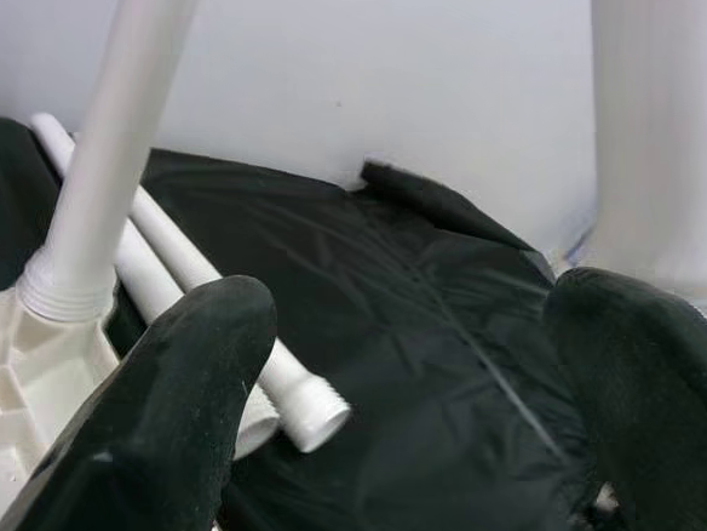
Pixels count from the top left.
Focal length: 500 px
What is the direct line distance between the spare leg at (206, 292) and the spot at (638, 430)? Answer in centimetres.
7.2 cm
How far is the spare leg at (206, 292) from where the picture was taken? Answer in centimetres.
8.8 cm
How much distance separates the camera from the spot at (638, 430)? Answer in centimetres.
6.9 cm
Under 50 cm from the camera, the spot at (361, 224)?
no
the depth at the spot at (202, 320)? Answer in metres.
0.076 m
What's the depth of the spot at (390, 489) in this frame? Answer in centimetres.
39.8 cm
